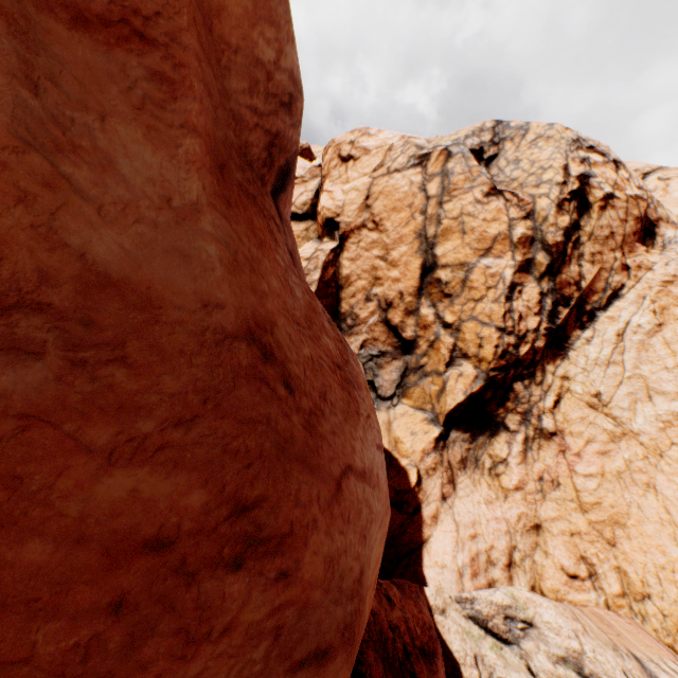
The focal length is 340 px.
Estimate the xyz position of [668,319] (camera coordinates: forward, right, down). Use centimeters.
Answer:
(1770, 1723, -102)

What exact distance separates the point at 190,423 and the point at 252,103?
2.32 meters

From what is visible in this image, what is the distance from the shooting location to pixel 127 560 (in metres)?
1.28

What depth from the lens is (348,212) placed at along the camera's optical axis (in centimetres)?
2061

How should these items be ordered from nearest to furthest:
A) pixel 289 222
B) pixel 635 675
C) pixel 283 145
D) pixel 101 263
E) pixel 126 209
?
pixel 101 263 → pixel 126 209 → pixel 283 145 → pixel 289 222 → pixel 635 675

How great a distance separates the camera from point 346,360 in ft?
12.5

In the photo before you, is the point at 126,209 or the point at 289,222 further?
the point at 289,222

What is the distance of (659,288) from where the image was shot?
59.1ft

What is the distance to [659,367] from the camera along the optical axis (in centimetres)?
1734

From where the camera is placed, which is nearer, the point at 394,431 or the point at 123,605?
the point at 123,605

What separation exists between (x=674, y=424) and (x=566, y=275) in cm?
885

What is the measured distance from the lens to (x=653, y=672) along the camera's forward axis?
35.2 ft

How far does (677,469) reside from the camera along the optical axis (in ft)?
51.9

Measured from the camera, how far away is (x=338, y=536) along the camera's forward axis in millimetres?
2244

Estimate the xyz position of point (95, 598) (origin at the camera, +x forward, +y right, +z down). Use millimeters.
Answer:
(1206, -865, 922)

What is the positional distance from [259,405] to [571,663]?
1541cm

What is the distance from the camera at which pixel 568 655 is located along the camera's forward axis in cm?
1080

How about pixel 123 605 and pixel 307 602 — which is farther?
pixel 307 602

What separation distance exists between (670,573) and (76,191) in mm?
22341

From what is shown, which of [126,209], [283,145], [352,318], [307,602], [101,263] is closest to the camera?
[101,263]

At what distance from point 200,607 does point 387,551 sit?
47.4ft

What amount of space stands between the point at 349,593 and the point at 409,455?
14.9 metres

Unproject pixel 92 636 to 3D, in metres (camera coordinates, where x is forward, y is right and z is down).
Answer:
(1.19, -0.86, 1.04)
